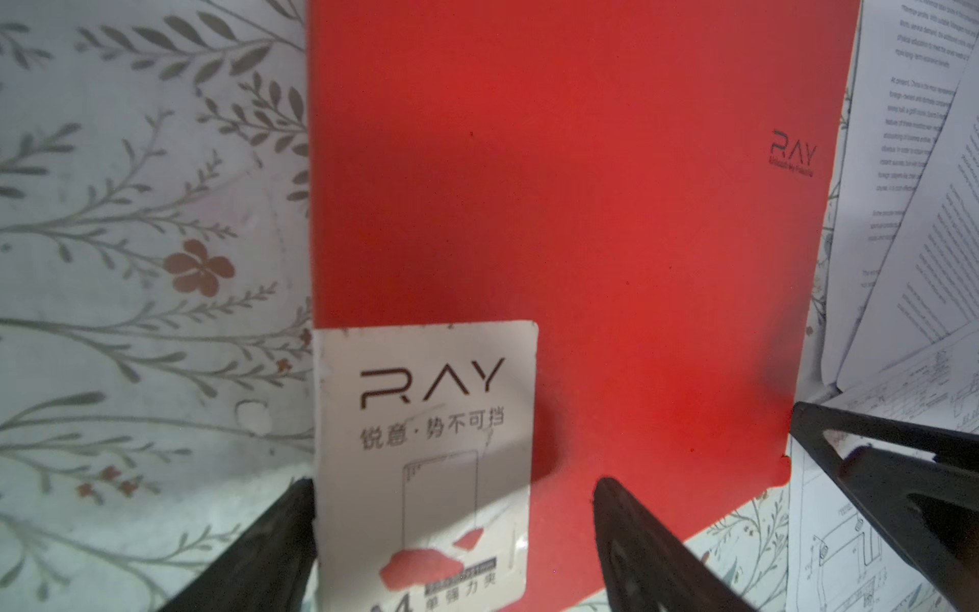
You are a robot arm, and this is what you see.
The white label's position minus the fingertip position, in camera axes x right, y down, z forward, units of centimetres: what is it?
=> -0.9, -2.9, -0.4
